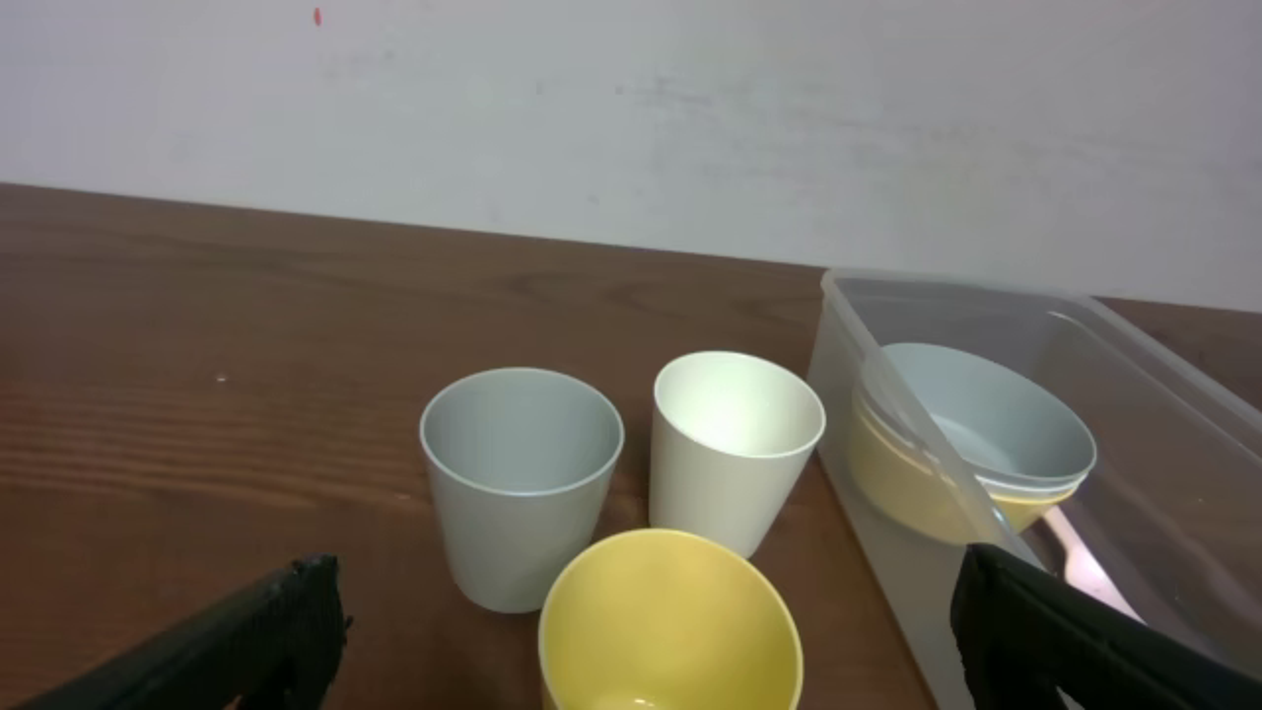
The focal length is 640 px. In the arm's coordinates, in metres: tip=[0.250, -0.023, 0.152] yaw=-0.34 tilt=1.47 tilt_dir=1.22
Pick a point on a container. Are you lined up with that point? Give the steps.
Container: pixel (1164, 519)
Where the gripper would land, going straight down: below the picture
Error right in the picture ~ 0.305 m
Error up in the picture ~ 0.179 m
Picture right, in the arm's axes = (cos(yaw), sin(yaw)) = (cos(-0.34), sin(-0.34)) = (0.943, -0.333)
Picture up, in the arm's axes = (-sin(yaw), cos(yaw)) = (0.333, 0.943)
Move = error right * picture right + error up * picture up = 0.305 * (0.943, -0.333) + 0.179 * (0.333, 0.943) = (0.347, 0.067) m
Target = tip + move = (0.250, -0.023) + (0.347, 0.067) = (0.597, 0.044) m
Distance to move = sqrt(0.347**2 + 0.067**2) = 0.353 m
Lined up (within 0.02 m)? 0.353 >= 0.02, so no
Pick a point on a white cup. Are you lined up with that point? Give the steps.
White cup: pixel (738, 413)
Where the gripper would land, going straight down: below the picture
Error right in the picture ~ 0.069 m
Error up in the picture ~ 0.195 m
Picture right, in the arm's axes = (cos(yaw), sin(yaw)) = (cos(-0.34), sin(-0.34)) = (0.943, -0.333)
Picture up, in the arm's axes = (-sin(yaw), cos(yaw)) = (0.333, 0.943)
Move = error right * picture right + error up * picture up = 0.069 * (0.943, -0.333) + 0.195 * (0.333, 0.943) = (0.130, 0.161) m
Target = tip + move = (0.250, -0.023) + (0.130, 0.161) = (0.380, 0.138) m
Distance to move = sqrt(0.130**2 + 0.161**2) = 0.207 m
Lined up (within 0.02 m)? 0.207 >= 0.02, so no
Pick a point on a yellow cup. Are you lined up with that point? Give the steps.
Yellow cup: pixel (667, 632)
Where the gripper would land, going straight down: below the picture
Error right in the picture ~ 0.032 m
Error up in the picture ~ 0.078 m
Picture right, in the arm's axes = (cos(yaw), sin(yaw)) = (cos(-0.34), sin(-0.34)) = (0.943, -0.333)
Picture up, in the arm's axes = (-sin(yaw), cos(yaw)) = (0.333, 0.943)
Move = error right * picture right + error up * picture up = 0.032 * (0.943, -0.333) + 0.078 * (0.333, 0.943) = (0.056, 0.063) m
Target = tip + move = (0.250, -0.023) + (0.056, 0.063) = (0.306, 0.040) m
Distance to move = sqrt(0.056**2 + 0.063**2) = 0.084 m
Lined up (within 0.02 m)? 0.084 >= 0.02, so no
